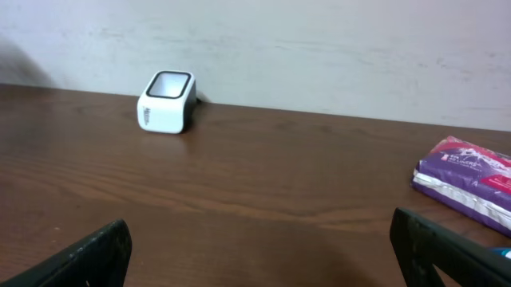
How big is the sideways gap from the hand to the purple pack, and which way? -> 0.271 m right.
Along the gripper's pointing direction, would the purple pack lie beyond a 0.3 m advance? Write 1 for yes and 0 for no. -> 0
